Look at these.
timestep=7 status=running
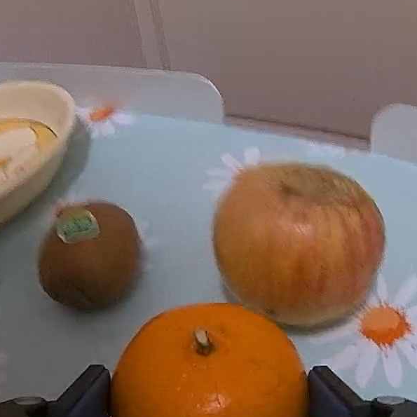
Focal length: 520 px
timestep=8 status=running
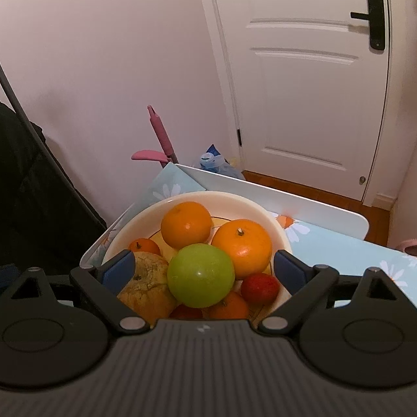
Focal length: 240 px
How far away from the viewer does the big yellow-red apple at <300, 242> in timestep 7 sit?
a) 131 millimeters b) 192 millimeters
b

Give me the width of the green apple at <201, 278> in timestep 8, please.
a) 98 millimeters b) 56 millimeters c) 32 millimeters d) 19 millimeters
b

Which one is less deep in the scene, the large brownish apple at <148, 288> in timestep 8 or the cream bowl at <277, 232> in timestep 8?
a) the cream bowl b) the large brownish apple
b

